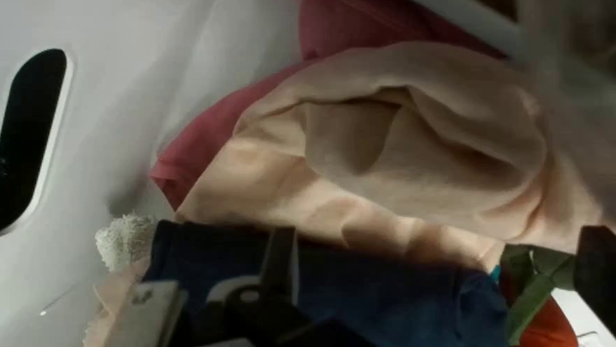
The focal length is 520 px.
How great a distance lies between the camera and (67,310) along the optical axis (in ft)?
1.09

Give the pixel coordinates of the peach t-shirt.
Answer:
(390, 142)

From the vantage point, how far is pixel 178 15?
27.5cm

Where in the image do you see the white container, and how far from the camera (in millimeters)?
(115, 14), 238 millimeters

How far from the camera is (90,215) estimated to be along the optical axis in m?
0.31

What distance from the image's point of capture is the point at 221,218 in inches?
8.61

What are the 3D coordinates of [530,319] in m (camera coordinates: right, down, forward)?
(0.100, 0.066, 0.221)

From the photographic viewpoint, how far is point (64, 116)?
0.814 ft

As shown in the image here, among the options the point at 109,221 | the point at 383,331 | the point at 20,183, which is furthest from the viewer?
the point at 109,221

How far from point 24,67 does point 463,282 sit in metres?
0.19

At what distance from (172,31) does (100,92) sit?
49mm

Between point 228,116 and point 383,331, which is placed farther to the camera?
point 228,116

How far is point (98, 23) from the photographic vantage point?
0.765ft

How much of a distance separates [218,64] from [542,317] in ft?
0.72

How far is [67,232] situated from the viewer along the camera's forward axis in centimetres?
30.5

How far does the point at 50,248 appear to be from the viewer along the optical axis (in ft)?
0.98

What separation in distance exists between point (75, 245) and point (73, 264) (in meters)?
0.02

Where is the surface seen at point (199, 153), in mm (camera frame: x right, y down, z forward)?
(-62, -11, 301)

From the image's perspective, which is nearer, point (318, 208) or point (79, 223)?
point (318, 208)
